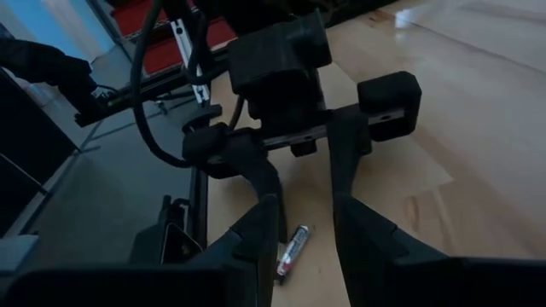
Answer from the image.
What distance is the surface at (x=401, y=81) from the camera at?
Answer:
Close to 0.187 meters.
What distance is the surface at (x=33, y=194) from the camera at?
Answer:
Close to 2.000 meters.
What distance is the surface at (x=204, y=205) from the camera at?
Answer:
Close to 0.261 meters.
What distance is the surface at (x=490, y=219) from the camera at?
Answer:
Close to 0.170 meters.
What distance is the surface at (x=497, y=133) from the camera at?
Answer:
Close to 0.216 meters.
